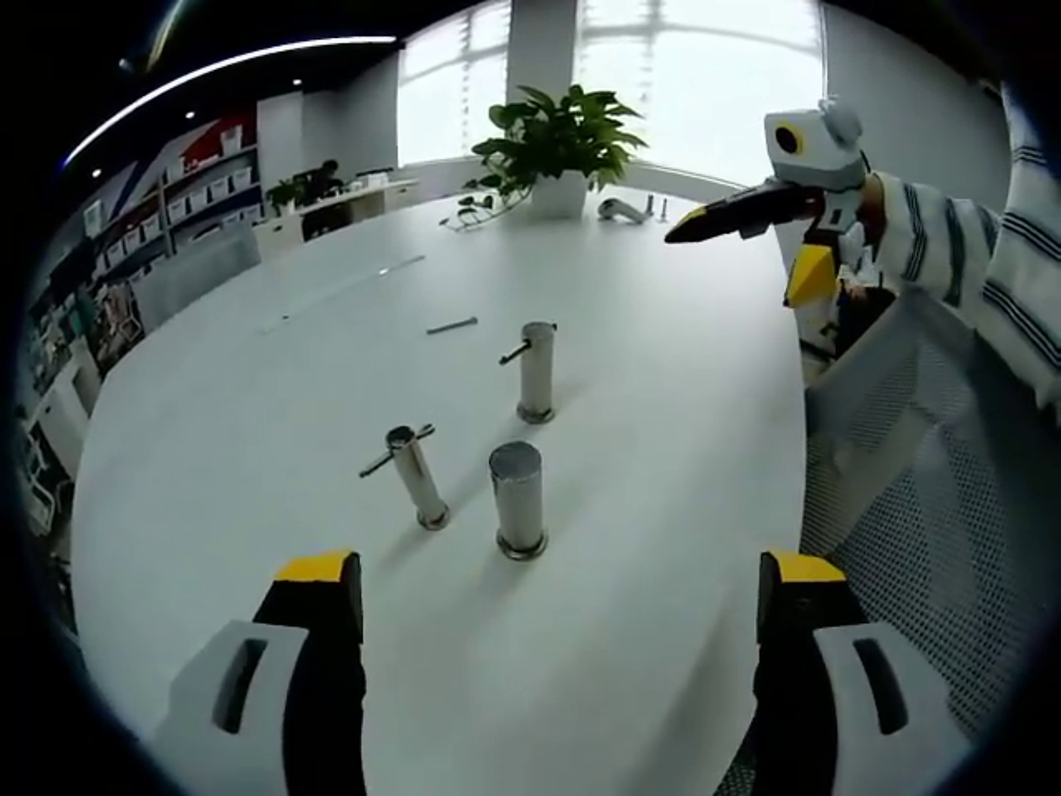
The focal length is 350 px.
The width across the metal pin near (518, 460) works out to 1.8 centimeters.
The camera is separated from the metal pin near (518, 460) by 12.8 centimeters.
